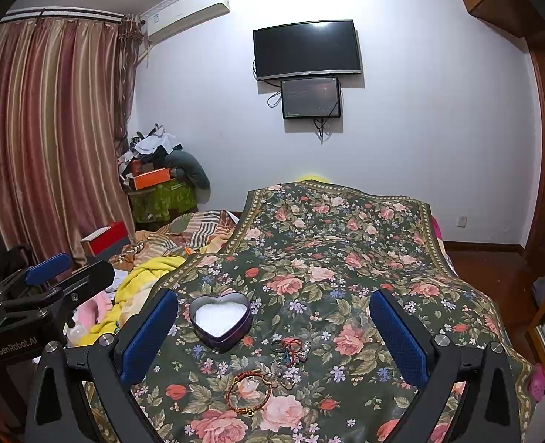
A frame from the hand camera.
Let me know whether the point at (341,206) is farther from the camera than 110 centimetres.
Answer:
No
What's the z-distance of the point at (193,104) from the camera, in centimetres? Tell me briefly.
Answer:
Relative to the camera, the point at (193,104) sits at a depth of 168.5 centimetres.
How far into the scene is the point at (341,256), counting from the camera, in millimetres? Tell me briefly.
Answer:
The point at (341,256) has a depth from the camera of 538 millimetres.
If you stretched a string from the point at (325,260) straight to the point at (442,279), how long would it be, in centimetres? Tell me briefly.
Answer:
The estimated distance from the point at (442,279) to the point at (325,260) is 29.9 centimetres.
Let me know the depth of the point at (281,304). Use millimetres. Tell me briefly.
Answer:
The range from the camera to the point at (281,304) is 360 millimetres.
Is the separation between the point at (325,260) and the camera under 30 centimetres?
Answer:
No
